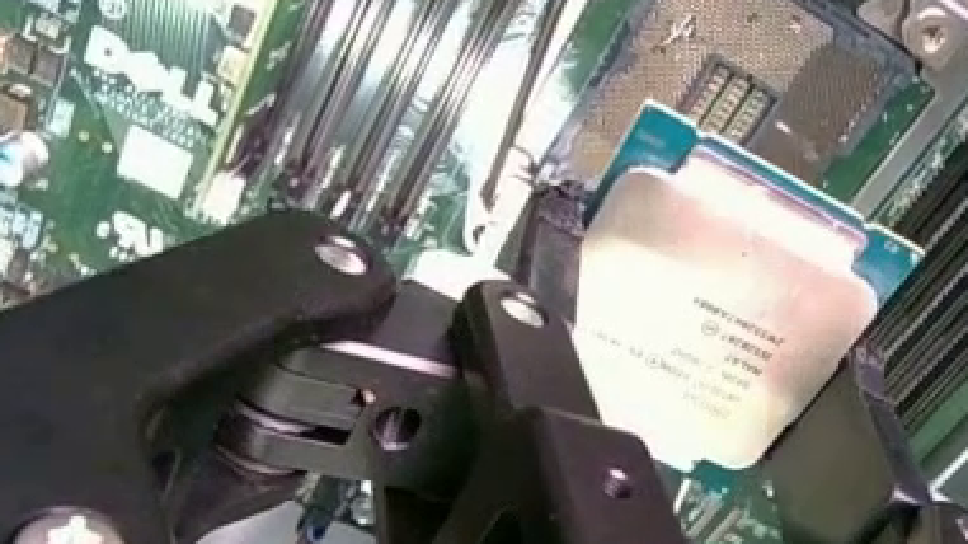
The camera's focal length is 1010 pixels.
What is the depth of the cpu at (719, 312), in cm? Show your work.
Physical size: about 4.3 cm
Opposite edges: (584, 234), (828, 375)
Size in the image = sqrt((828 - 584)^2 + (375 - 234)^2) = 282 px
Depth = focal length * physical size / size in the image = 1010 * 4.3 / 282 = 15.4 cm
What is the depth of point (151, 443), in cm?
7.6
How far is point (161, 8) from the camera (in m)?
0.189
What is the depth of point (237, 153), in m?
0.185
